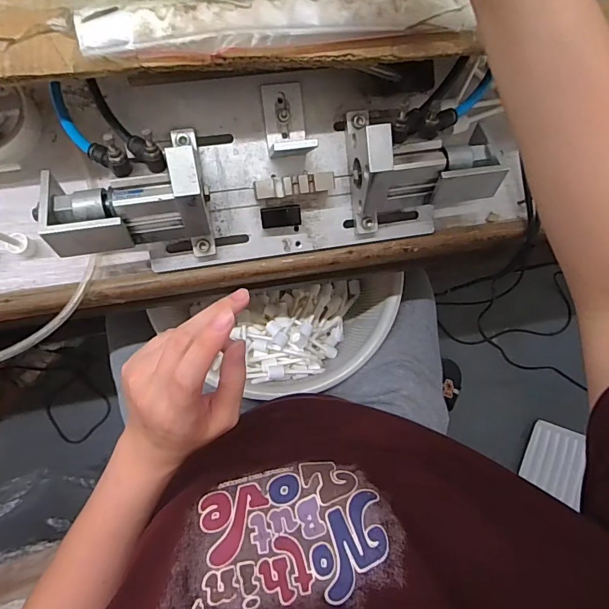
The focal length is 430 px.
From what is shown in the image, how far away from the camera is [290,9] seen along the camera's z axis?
0.293 m

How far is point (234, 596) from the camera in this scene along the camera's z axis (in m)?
0.227

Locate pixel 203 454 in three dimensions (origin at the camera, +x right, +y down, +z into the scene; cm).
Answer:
(-10.3, 15.3, 43.9)

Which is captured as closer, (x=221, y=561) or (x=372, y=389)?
(x=221, y=561)

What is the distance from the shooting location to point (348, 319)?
0.718m

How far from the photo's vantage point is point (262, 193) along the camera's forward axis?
37.4 centimetres

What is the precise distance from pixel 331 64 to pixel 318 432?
315mm

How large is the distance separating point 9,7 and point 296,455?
16.27 inches

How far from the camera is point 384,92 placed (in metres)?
0.387

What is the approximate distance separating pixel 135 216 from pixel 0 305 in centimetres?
17.1

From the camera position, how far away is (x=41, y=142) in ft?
1.375

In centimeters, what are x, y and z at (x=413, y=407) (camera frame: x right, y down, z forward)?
(14.2, 13.4, 56.2)

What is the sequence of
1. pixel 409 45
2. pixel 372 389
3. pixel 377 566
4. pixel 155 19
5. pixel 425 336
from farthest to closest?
pixel 425 336, pixel 372 389, pixel 409 45, pixel 155 19, pixel 377 566

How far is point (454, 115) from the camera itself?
0.357 metres

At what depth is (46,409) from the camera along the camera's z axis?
1.081 m

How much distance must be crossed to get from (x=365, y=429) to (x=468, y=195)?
23.7 centimetres

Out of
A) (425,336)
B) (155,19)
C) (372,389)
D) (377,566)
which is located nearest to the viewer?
(377,566)

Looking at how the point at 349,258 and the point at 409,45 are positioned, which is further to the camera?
the point at 349,258

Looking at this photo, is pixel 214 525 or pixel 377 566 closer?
pixel 377 566

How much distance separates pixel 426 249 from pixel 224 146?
0.227 metres

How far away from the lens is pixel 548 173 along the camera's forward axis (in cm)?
24.3

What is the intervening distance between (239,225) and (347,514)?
268 mm

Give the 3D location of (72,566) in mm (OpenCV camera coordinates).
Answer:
(-167, 188, 310)
